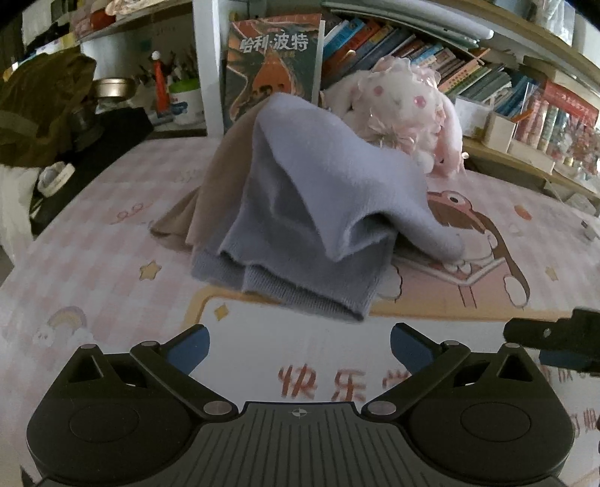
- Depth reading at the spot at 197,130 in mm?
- Roughly 547mm.
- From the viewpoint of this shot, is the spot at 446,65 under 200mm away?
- Nope
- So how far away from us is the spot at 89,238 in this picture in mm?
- That's 290mm.
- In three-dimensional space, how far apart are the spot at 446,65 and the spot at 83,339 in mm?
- roughly 688mm
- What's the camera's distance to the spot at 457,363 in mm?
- Roughly 75mm.
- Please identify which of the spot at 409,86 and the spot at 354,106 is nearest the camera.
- It looks like the spot at 409,86 is nearer.
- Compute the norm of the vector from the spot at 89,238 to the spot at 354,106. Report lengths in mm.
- The distance is about 421mm.
